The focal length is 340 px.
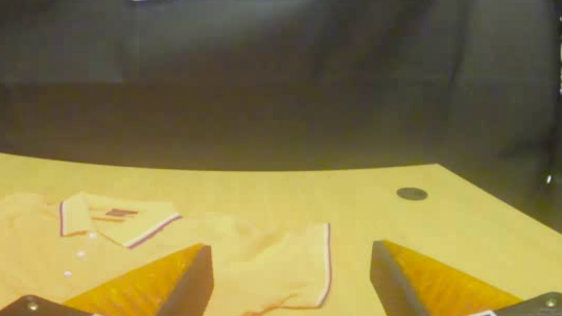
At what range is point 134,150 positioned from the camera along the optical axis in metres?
0.601

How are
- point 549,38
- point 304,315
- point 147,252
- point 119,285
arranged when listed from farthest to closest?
point 549,38, point 147,252, point 304,315, point 119,285

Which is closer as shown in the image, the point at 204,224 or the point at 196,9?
the point at 204,224

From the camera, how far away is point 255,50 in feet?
1.796

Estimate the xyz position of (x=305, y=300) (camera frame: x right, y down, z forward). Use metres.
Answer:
(0.022, 0.155, 0.290)

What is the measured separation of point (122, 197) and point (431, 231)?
452mm

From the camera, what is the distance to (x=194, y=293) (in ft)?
0.419

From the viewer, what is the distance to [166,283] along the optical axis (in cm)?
11.7

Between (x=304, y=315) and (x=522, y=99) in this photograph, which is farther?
(x=522, y=99)

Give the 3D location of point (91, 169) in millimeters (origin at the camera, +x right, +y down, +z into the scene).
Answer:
(-365, 39, 575)

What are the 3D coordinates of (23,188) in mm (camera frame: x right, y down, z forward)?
(-436, 82, 444)

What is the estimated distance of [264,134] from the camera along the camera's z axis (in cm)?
61.2

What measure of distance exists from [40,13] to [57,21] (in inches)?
2.25

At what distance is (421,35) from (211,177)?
50.3 cm

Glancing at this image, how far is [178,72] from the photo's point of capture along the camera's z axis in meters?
0.550

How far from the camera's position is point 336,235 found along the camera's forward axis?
0.411m

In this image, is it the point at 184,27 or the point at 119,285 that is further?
the point at 184,27

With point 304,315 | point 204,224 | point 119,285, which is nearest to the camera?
point 119,285

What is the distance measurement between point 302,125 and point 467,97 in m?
0.352

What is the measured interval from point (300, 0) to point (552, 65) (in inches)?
22.20

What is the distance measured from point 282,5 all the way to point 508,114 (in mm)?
520

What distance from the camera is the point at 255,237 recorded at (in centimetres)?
40.4

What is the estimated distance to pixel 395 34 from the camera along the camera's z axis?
561 mm
